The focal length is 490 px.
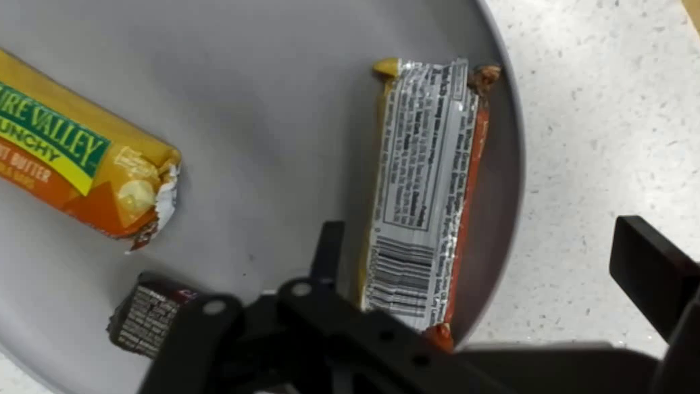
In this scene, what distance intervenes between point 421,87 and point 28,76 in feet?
0.513

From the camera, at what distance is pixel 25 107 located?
0.195 m

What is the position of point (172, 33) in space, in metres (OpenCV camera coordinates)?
(-0.072, -0.067, 0.206)

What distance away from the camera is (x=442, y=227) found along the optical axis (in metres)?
0.184

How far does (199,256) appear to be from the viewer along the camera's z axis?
0.232 m

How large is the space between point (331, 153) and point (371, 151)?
1.7cm

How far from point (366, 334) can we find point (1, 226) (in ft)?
0.714

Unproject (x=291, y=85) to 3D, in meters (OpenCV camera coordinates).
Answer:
(-0.024, -0.046, 0.205)

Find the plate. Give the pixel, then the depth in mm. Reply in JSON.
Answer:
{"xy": [241, 107], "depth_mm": 211}

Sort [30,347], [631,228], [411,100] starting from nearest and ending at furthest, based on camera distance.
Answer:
1. [631,228]
2. [411,100]
3. [30,347]

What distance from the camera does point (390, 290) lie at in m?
0.196

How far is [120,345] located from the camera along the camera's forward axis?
0.742ft

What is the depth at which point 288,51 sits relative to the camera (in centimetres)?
20.2

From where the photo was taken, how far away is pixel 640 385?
8.2 centimetres

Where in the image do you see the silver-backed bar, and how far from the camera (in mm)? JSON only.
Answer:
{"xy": [420, 195], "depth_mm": 183}

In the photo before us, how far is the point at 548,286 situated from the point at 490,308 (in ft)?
0.091

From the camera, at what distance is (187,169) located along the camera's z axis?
8.69 inches

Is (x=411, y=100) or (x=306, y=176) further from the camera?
(x=306, y=176)
